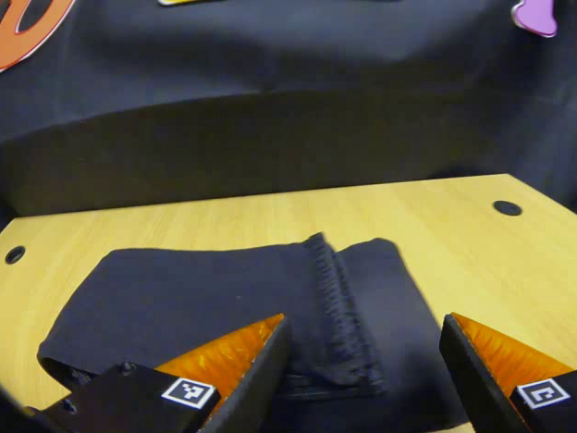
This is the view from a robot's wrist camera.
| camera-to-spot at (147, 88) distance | 0.377 m |
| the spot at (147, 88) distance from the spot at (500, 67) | 0.603 m |
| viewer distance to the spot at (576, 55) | 0.305 m |
